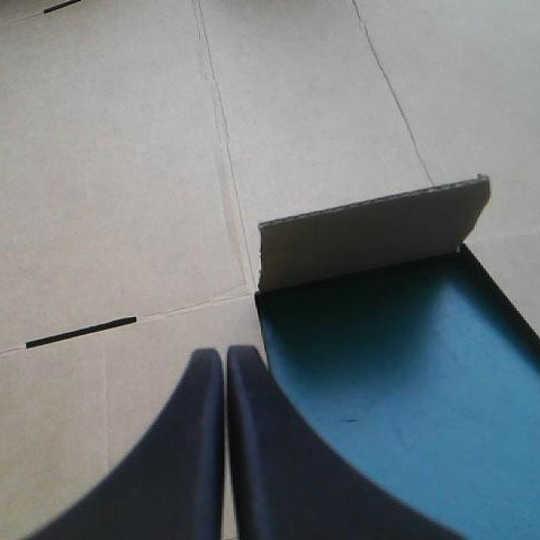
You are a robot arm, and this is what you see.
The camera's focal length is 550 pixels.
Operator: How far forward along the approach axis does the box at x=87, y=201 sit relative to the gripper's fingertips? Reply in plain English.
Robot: 22.0 centimeters from the fingertips.
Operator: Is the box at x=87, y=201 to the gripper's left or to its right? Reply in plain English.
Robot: Left, judging by the image.
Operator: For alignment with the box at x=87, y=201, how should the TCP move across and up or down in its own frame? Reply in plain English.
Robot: You'd move 7.7 centimeters to the left and 2.4 centimeters down.
